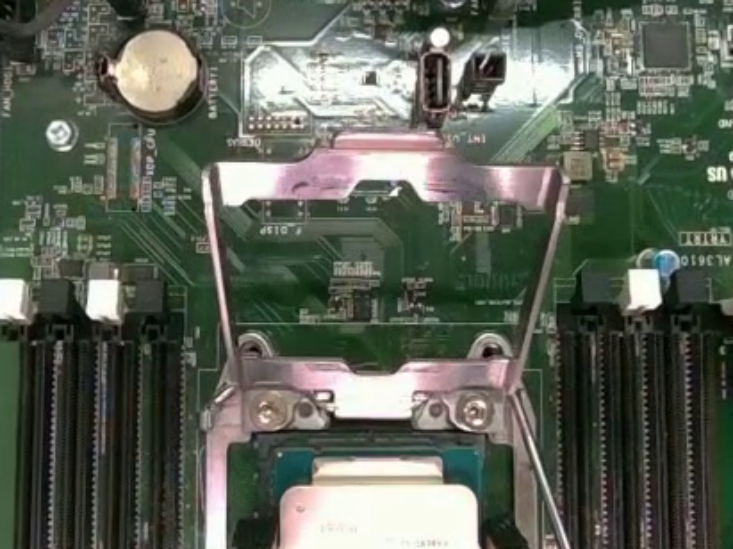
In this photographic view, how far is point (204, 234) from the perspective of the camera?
167mm

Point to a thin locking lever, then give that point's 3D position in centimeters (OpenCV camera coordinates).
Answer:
[548,507], at (4.1, 5.3, 16.4)

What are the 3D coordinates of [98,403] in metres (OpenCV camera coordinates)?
(-0.061, 0.030, 0.161)

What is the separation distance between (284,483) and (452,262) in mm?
63

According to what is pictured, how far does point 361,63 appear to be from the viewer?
0.170m

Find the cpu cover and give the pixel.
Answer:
[307,188]

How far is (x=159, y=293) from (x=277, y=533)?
57 millimetres

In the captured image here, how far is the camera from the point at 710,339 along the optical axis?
161mm

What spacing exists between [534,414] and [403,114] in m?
0.077

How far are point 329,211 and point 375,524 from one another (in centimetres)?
7.1

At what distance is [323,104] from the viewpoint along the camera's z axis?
169 millimetres

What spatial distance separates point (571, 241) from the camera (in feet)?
0.555

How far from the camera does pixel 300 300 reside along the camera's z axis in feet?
0.546

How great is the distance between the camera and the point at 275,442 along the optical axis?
0.157m

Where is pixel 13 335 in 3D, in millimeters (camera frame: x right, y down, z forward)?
(-79, 14, 156)

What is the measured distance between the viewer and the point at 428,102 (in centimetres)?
16.1
